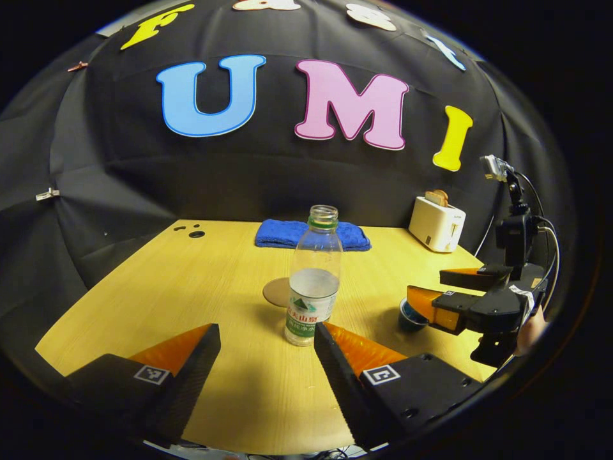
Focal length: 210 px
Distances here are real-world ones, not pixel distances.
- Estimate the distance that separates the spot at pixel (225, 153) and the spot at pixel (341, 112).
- 35.3cm
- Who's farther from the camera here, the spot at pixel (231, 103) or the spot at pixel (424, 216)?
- the spot at pixel (424, 216)
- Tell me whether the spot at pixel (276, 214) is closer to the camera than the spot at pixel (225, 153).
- no
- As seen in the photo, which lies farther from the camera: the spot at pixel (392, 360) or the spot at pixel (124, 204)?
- the spot at pixel (124, 204)
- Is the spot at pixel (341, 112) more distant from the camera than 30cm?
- yes
